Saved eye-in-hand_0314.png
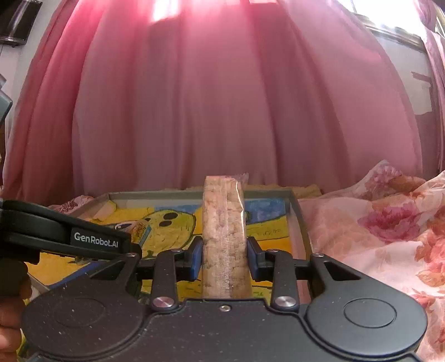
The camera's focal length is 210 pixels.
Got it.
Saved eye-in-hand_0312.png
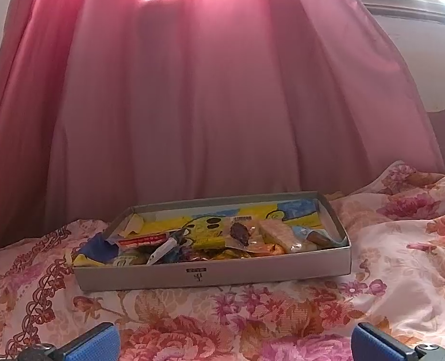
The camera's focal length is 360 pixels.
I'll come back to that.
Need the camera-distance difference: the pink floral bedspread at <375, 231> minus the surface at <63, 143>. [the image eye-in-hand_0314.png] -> Looks like -27.0 cm.
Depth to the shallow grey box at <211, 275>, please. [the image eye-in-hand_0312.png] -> Roughly 41.3 cm.
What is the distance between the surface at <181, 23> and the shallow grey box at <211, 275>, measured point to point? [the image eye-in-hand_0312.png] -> Somewhere around 63.8 cm.
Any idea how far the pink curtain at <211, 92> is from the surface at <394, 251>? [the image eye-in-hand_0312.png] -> About 52.9 cm.
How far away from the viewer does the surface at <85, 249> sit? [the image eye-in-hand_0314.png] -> About 10.1 cm.
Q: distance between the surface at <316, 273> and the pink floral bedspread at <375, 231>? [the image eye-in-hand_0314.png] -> 21.6 cm or so.
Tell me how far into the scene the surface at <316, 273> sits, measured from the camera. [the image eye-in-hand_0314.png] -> Looks like 7.6 cm.
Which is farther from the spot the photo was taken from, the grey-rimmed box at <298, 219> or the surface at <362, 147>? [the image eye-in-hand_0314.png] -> The surface at <362, 147>, it's more distant.
